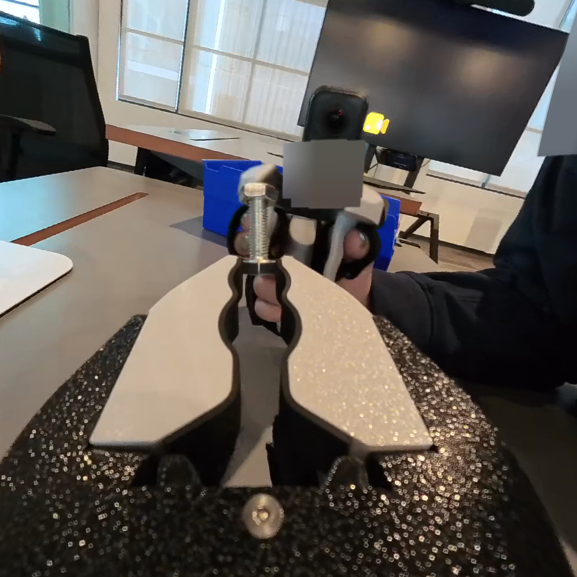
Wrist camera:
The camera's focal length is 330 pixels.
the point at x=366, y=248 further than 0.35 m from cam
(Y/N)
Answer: N.
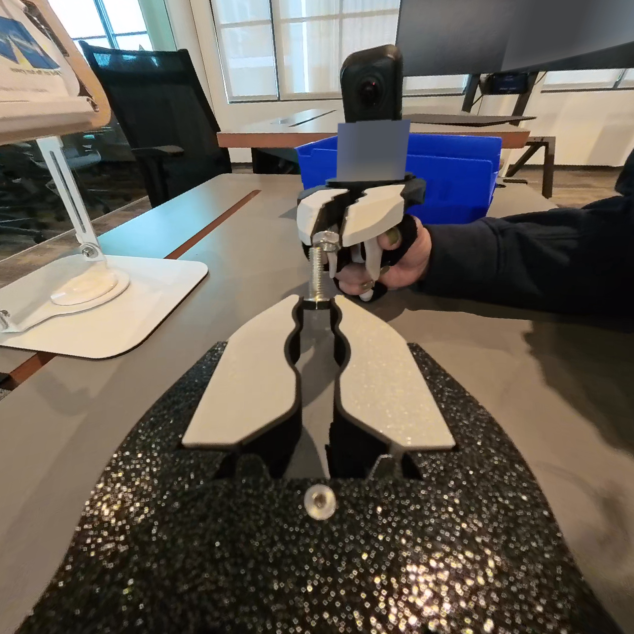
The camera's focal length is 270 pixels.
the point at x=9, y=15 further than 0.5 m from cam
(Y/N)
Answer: N.
